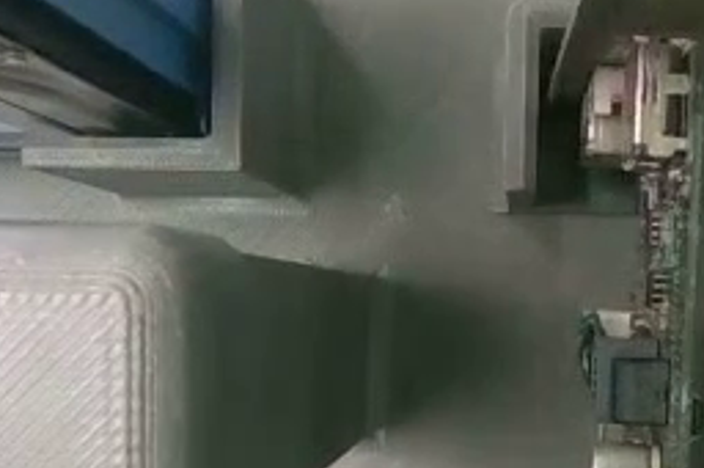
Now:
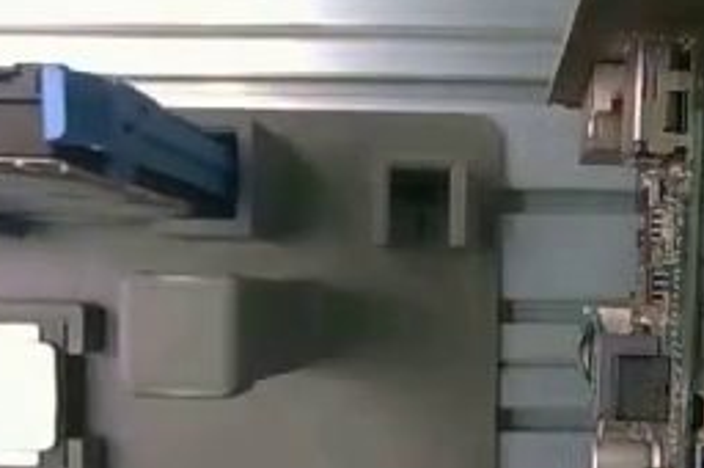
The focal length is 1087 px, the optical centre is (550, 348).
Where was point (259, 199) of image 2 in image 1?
[256, 97]
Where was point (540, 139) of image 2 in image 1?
out of view
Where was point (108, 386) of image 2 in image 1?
out of view
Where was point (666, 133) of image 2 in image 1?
moved
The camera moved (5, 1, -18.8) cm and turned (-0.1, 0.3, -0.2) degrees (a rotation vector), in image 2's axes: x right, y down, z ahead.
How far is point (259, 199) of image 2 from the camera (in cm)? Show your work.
In image 1: (256, 97)
Lens distortion: small
Without the rotation = (256, 97) rotated by (0.1, -0.3, 0.2) degrees = (251, 94)
Parallax in y = 94 - 199 = -105 px
Pixels from centre = 94 - 348 = -254 px
Depth = (focal length × move down - pixels from centre × move ahead) / parallax = (1087 × 1 - (-254) × (-18.8)) / (-105) = (1087 - 4775.2) / (-105) = -3688.2 / (-105) = 35.1 cm
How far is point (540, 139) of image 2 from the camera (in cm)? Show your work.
In image 1: out of view, so can't triangulate
Depth by eye ≈ 39.5 cm
